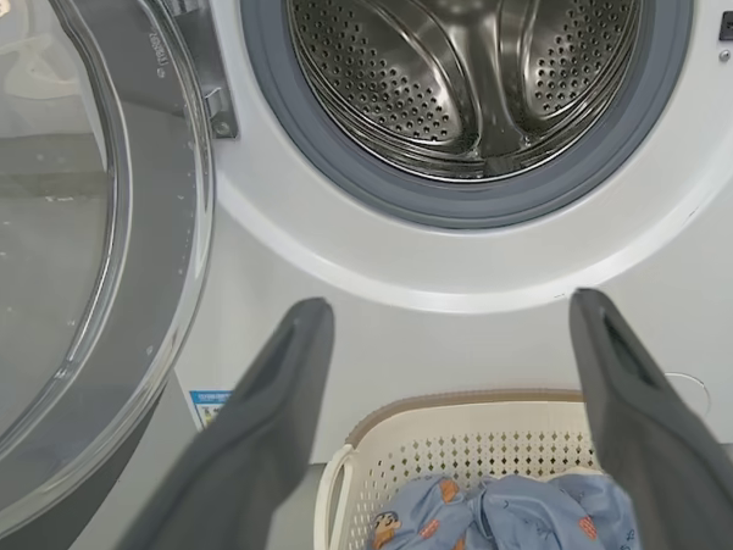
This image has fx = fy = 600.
Could you tell me how far apart pixel x=464, y=266 and pixel x=639, y=134 really are?
A: 37 cm
B: 18 cm
C: 9 cm
-> B: 18 cm
Work out how far pixel x=464, y=266 is from the camera's viewpoint.
A: 35 cm
B: 23 cm
C: 80 cm
D: 53 cm
-> D: 53 cm
Check: pixel x=486, y=464 nearer than 140 cm to camera?
A: Yes
B: No
-> A: Yes
At what distance from the camera does pixel x=232, y=150 appear?
A: 48 cm
B: 98 cm
-> A: 48 cm
